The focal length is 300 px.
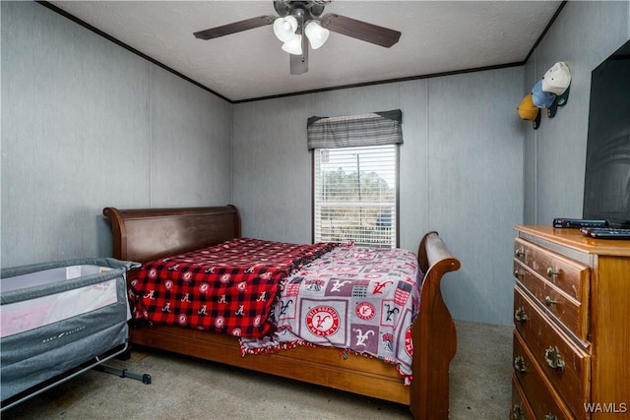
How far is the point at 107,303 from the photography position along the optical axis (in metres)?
1.78

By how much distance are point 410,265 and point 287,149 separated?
223 centimetres

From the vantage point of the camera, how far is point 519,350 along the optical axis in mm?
1353

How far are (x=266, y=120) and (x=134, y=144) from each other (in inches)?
65.6

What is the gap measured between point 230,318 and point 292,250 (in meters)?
1.13

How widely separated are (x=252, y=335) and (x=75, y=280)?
1025 millimetres

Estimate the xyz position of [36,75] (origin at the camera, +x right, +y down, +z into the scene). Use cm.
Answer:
(-191, -93, 204)

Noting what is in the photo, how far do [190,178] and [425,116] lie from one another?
8.90ft

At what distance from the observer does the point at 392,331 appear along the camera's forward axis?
5.34 feet

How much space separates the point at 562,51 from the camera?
211cm

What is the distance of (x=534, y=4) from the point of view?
210 centimetres

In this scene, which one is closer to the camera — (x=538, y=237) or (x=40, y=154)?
(x=538, y=237)

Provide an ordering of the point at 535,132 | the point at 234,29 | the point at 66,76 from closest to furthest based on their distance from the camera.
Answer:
the point at 234,29
the point at 66,76
the point at 535,132

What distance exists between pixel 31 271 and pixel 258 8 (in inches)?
90.5

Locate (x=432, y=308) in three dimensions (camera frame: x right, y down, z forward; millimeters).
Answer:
(590, 493, 1489)

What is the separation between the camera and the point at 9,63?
6.21 feet

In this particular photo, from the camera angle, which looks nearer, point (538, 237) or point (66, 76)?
point (538, 237)

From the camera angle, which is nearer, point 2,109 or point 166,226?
point 2,109

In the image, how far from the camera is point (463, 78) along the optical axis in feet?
10.2

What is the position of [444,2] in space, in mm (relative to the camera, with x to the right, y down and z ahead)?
(903, -1449, 2072)

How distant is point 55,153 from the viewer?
84.1 inches

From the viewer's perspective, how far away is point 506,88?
9.82ft

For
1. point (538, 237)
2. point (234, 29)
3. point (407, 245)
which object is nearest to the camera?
point (538, 237)
